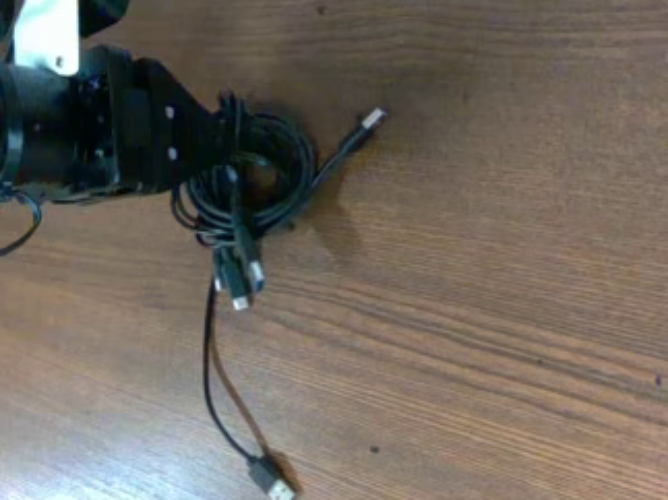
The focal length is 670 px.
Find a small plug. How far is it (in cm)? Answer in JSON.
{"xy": [265, 470], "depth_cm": 38.6}
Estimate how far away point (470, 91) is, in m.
0.36
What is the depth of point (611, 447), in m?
0.30
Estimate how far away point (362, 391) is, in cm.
36.7
